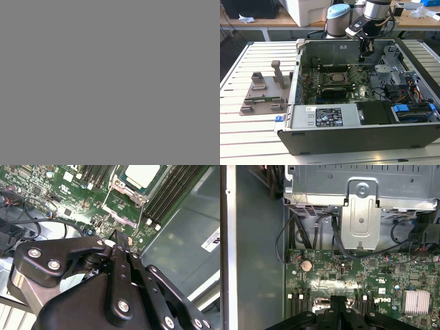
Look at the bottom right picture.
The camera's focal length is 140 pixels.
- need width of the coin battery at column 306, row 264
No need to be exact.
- About 23 mm
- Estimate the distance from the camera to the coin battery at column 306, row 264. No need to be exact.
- About 252 mm
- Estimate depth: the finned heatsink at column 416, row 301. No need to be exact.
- About 255 mm
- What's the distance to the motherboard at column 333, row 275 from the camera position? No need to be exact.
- About 260 mm
